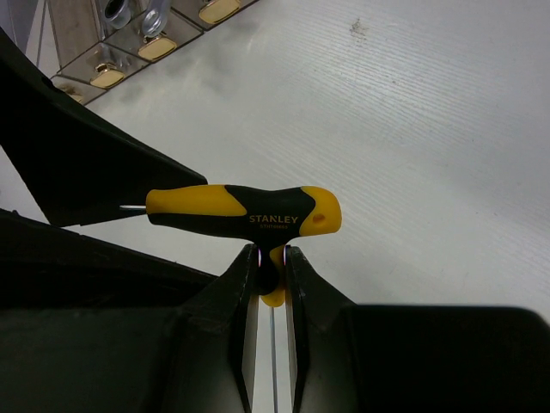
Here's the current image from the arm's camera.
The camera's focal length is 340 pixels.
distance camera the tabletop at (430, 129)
26.1 cm
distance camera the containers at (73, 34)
45.4 cm
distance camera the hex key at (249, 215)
12.9 cm
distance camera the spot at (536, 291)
23.3 cm
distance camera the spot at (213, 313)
7.4 cm
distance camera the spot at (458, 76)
25.2 cm
